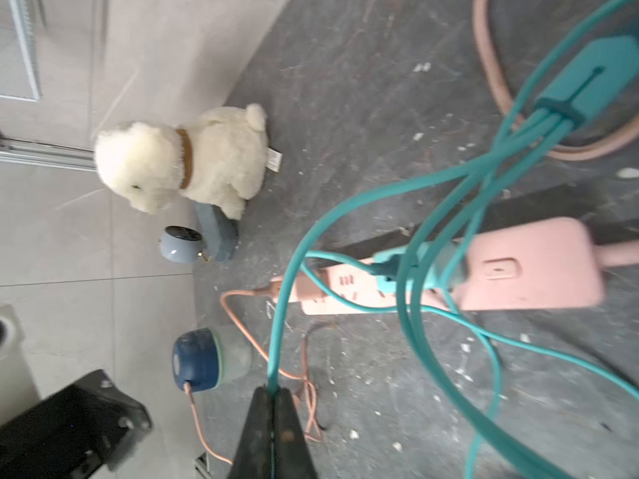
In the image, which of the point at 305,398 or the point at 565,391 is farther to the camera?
the point at 305,398

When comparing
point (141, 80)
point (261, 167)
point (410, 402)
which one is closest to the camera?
point (410, 402)

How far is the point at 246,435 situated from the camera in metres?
0.07

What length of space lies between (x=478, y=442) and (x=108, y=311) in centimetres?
73.7

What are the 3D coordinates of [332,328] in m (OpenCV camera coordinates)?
(0.011, 0.091, 0.315)

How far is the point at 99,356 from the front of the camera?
58.1 centimetres

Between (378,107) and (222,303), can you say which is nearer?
(378,107)

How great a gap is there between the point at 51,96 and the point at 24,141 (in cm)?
19.2

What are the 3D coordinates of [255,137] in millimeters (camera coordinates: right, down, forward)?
(-93, -133, 383)

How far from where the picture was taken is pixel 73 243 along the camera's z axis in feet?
1.94

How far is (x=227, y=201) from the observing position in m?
0.42

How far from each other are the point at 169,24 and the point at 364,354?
1.655 ft

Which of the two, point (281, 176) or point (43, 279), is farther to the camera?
point (43, 279)

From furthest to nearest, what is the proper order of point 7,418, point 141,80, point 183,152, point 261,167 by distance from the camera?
point 141,80 → point 261,167 → point 183,152 → point 7,418

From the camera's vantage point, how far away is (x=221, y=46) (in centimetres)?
44.9

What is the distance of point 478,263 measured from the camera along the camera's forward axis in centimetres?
19.2

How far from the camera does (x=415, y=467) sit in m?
0.25

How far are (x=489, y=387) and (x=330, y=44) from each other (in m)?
0.33

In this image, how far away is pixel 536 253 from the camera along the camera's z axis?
0.17 m

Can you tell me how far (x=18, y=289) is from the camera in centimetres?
50.8

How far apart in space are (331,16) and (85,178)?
2.292 feet

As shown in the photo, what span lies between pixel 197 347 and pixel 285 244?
20.5cm

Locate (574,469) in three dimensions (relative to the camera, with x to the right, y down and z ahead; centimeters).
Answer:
(14.3, 12.3, 18.7)
